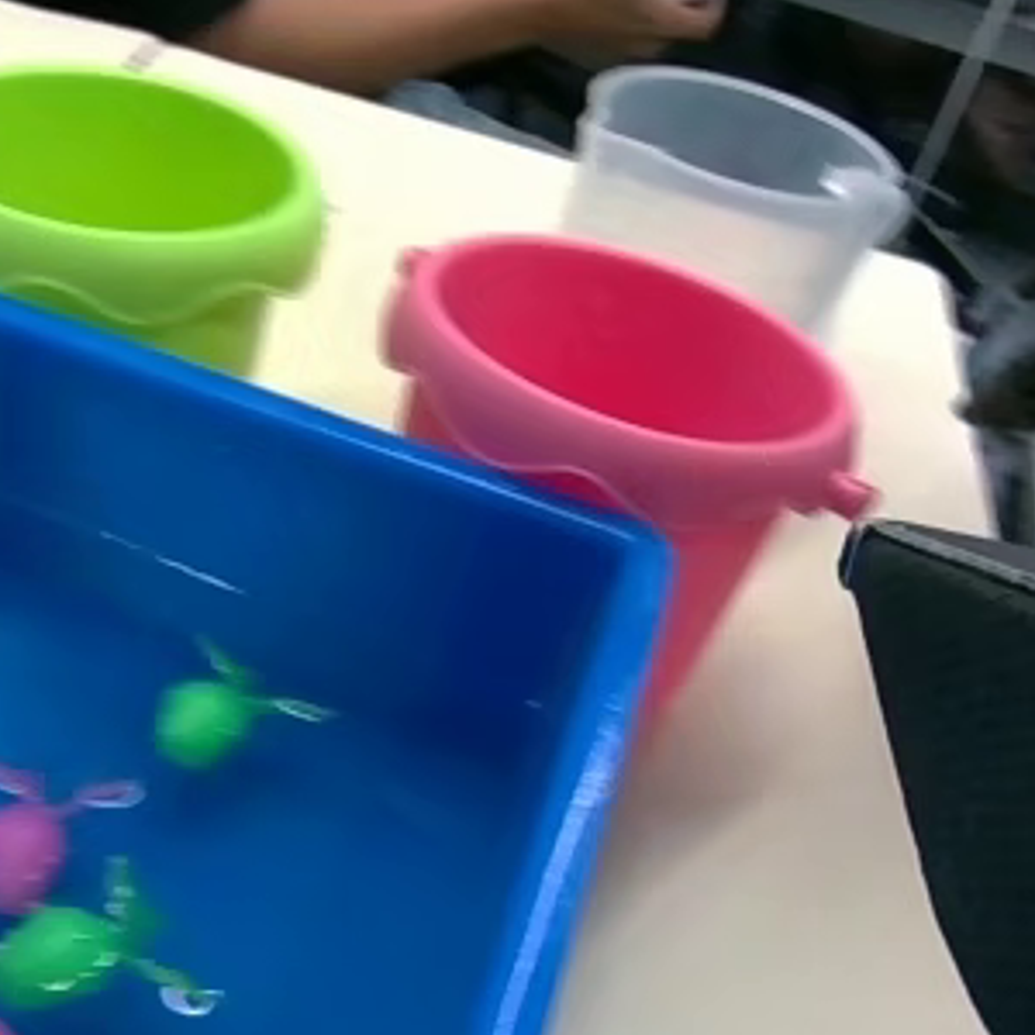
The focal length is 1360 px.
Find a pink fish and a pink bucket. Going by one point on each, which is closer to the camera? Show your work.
Pink fish: pixel (12, 846), depth ≈ 26.7 cm
Pink bucket: pixel (660, 353), depth ≈ 37.9 cm
Depths: 26.7 < 37.9
Closer to the camera: pink fish
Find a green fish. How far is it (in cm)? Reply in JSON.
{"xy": [208, 715], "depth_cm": 30.7}
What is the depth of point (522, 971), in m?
0.20
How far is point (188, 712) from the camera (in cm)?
30.7
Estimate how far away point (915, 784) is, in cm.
9.1
